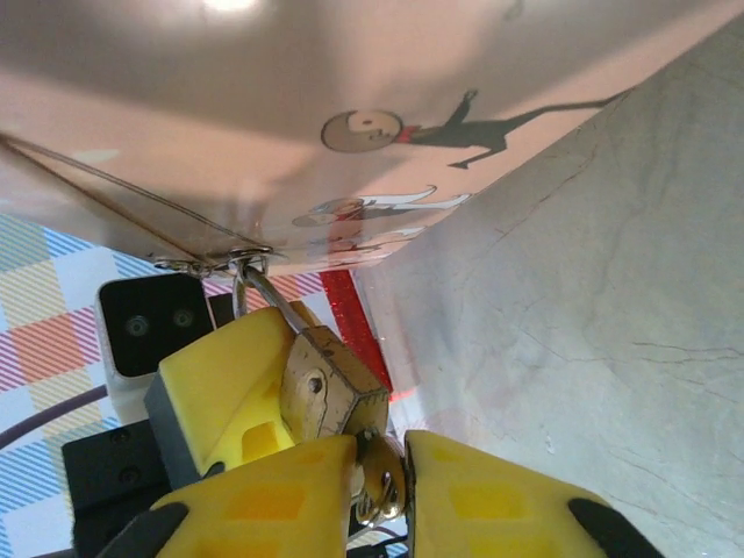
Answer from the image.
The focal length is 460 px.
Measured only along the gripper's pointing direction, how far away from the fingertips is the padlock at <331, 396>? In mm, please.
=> Approx. 11 mm.
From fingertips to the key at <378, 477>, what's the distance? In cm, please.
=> Approx. 0.5 cm.
